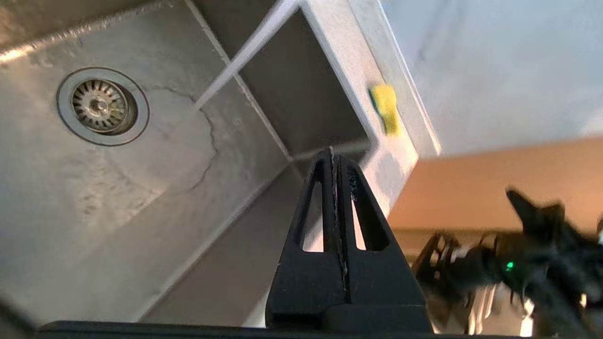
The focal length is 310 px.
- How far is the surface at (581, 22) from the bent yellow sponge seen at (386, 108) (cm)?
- approximately 27.6 cm
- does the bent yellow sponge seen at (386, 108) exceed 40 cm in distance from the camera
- yep
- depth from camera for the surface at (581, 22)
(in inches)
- approximately 16.1 in
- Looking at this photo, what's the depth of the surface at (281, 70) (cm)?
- approximately 55.6 cm
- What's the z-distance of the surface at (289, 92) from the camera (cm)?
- approximately 57.4 cm
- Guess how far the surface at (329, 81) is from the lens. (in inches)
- approximately 20.6 in
